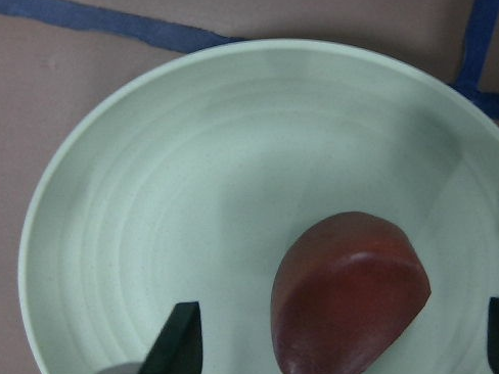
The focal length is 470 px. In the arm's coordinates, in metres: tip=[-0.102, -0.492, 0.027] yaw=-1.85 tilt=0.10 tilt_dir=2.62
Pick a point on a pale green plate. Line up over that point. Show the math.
Pale green plate: at (177, 195)
Where the gripper would land: (341, 313)
Offset right in the picture: about -0.063 m
Offset up in the picture: about 0.033 m
Picture right, in the arm's axes = (cos(yaw), sin(yaw)) = (cos(-1.85), sin(-1.85)) = (-0.276, -0.961)
Picture up, in the arm's axes = (-sin(yaw), cos(yaw)) = (0.961, -0.276)
Move = offset right * picture right + offset up * picture up = -0.063 * (-0.276, -0.961) + 0.033 * (0.961, -0.276) = (0.049, 0.051) m
Goal = tip + move = (-0.102, -0.492) + (0.049, 0.051) = (-0.053, -0.441) m
Length of the move = sqrt(0.049^2 + 0.051^2) = 0.071 m
Lined up already (within 0.02 m)? 0.071 >= 0.02, so no
